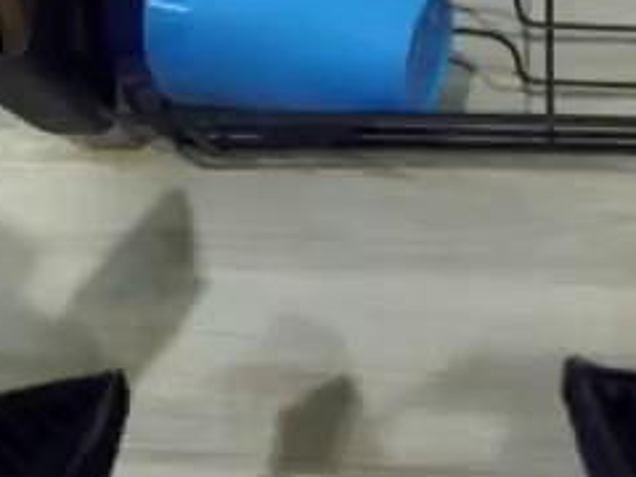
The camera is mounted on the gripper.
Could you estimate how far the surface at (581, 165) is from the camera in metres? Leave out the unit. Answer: 0.445
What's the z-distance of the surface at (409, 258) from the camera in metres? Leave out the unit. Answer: 0.442
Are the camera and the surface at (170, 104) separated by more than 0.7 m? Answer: no
